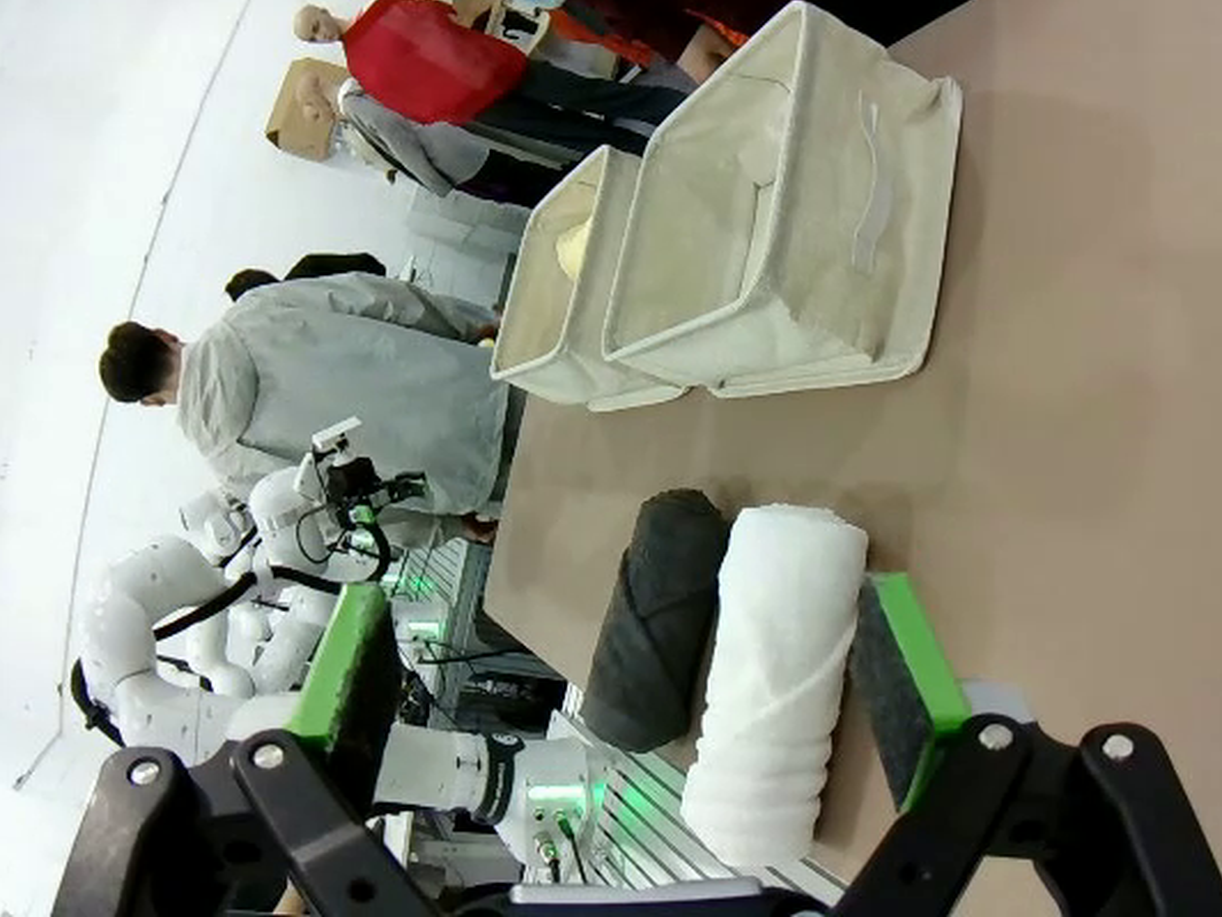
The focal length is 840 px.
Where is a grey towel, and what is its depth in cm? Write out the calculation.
Location: (655, 605)
Edge pixels: (626, 751), (690, 489)
Size in pixels = sqrt((690 - 626)**2 + (751 - 489)**2) = 270 px
Real size ~ 21.4 cm
Distance from the camera = focal length * real size / size in pixels = 840 * 21.4 / 270 = 66.6 cm
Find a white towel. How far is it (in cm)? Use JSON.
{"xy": [791, 653], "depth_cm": 45.3}
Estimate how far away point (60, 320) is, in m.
4.082
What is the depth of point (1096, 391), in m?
0.378
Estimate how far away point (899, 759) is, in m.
0.110
